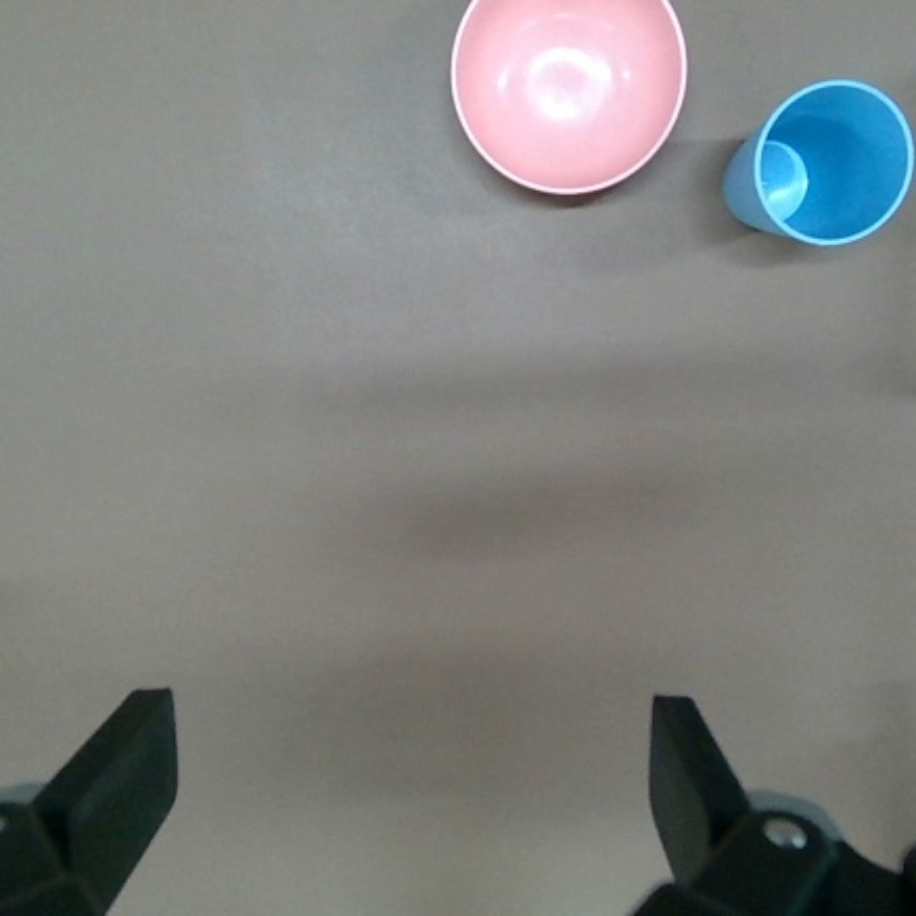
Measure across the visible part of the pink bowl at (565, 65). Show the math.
Actual span ≈ 13.6 cm
Edges: (450, 71), (687, 71)
Span in pixels = 687 − 450 = 237 px
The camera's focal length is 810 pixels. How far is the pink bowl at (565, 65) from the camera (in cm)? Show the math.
Distance = focal length × actual span / span in pixels = 810 × 13.6 / 237 = 46.5 cm
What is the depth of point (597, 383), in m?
0.546
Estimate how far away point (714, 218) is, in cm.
52.6
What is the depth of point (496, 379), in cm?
54.6
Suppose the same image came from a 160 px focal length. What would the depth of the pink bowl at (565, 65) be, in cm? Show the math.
Distance = focal length × actual span / span in pixels = 160 × 13.6 / 237 = 9.2 cm
